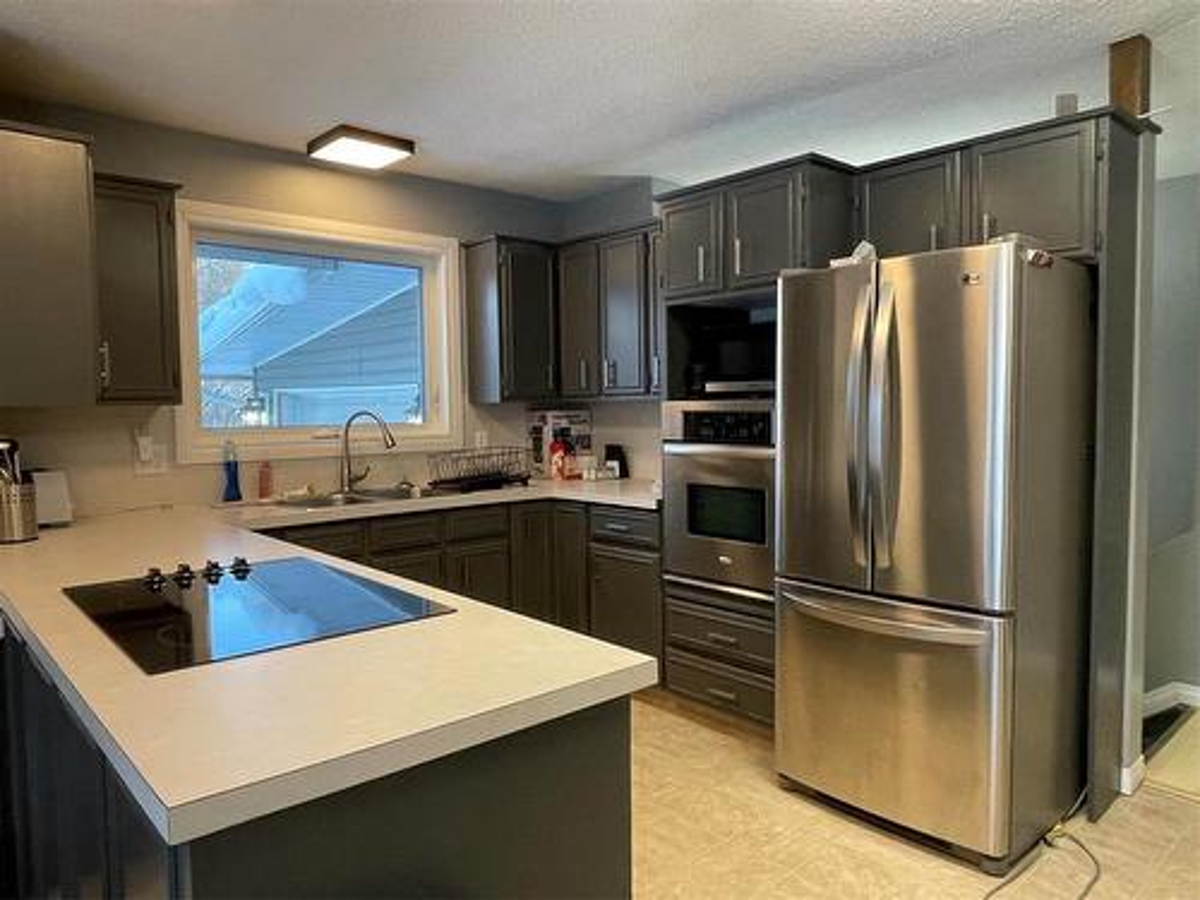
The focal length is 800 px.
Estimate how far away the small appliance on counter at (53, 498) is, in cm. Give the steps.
Edge pixels: (53, 470), (53, 527)
Real size ≈ 20.1 cm
Apparent size = 527 - 470 = 57 px
Depth = focal length * real size / apparent size = 800 * 20.1 / 57 = 282.1 cm
